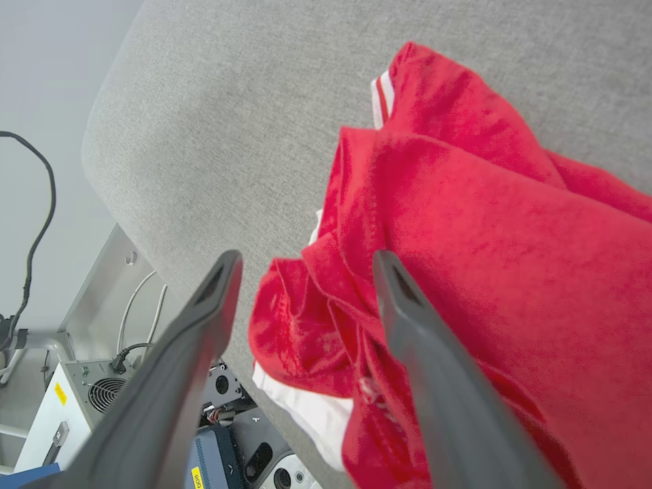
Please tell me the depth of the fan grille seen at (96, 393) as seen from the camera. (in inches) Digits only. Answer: 24.7
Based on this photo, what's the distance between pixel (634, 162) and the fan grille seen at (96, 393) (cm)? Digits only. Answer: 82.9
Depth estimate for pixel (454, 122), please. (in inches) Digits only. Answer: 5.4
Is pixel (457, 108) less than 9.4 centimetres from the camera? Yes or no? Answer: No
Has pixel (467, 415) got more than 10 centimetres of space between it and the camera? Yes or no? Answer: No
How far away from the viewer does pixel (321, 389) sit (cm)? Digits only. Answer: 13.4
